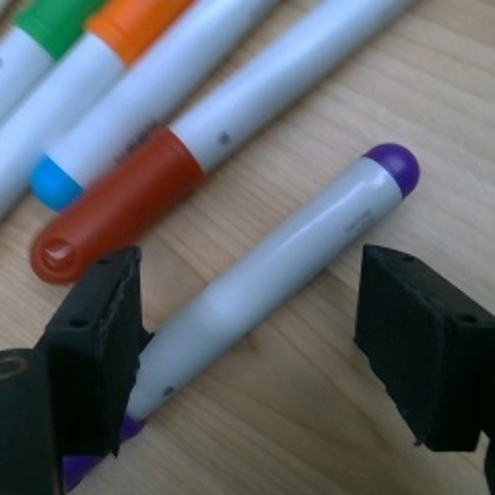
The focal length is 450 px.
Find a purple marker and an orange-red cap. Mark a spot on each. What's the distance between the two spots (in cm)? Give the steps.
Purple marker: at (302, 246), depth ~ 10.3 cm
Orange-red cap: at (155, 176), depth ~ 10.8 cm
Difference across the image ~ 3.8 cm
Depth difference = 10.8 - 10.3 = 0.5 cm
Distance = sqrt(difference across the image**2 + depth difference**2) = sqrt(3.8**2 + 0.5**2) = 3.8 cm
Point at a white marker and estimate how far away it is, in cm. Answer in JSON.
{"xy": [1, 79], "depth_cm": 11.5}
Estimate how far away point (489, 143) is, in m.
0.117
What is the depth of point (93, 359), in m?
0.065
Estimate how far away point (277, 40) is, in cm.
11.4
